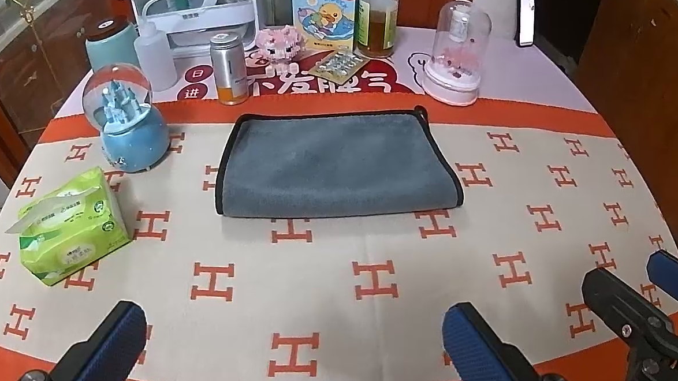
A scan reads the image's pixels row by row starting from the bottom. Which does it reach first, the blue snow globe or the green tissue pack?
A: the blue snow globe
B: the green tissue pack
B
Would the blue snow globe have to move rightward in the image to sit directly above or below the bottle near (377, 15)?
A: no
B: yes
B
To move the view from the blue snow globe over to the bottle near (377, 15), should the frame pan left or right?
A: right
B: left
A
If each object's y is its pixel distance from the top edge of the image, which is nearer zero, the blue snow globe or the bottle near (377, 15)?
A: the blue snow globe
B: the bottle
B
